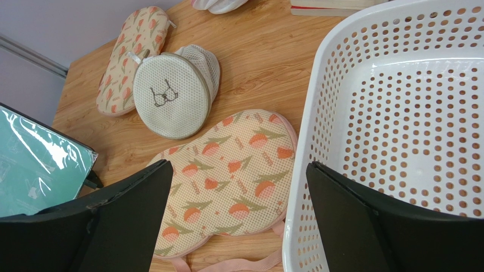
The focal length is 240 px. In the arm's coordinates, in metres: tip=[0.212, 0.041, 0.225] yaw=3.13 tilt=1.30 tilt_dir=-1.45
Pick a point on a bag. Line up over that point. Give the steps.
Bag: pixel (177, 78)
Spot straight below the gripper: (295, 193)
Offset right in the picture ≈ -0.189 m
Offset up in the picture ≈ 0.211 m
Picture right, in the arm's axes = (cos(yaw), sin(yaw)) = (cos(3.13), sin(3.13)) = (-1.000, 0.012)
Picture up, in the arm's axes = (-sin(yaw), cos(yaw)) = (-0.012, -1.000)
Move = offset right · picture right + offset up · picture up = -0.189 · (-1.000, 0.012) + 0.211 · (-0.012, -1.000) = (0.186, -0.213) m
New position = tip + move = (0.212, 0.041) + (0.186, -0.213) = (0.398, -0.172) m
Length of the move = √(0.186² + (-0.213)²) = 0.283 m
Lined up before moving (within 0.02 m)? 0.283 ≥ 0.02, so no
